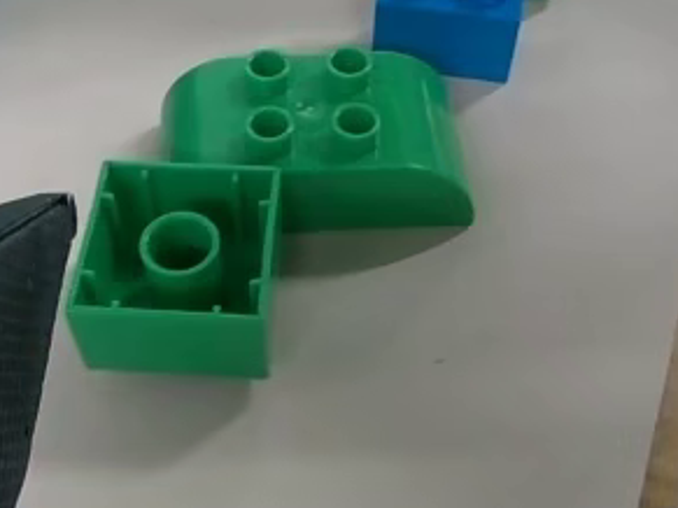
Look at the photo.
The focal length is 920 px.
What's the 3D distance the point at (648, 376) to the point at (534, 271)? 29 mm
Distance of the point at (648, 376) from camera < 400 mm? yes
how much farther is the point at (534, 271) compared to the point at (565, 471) 24 mm
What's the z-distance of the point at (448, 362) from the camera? 169 mm
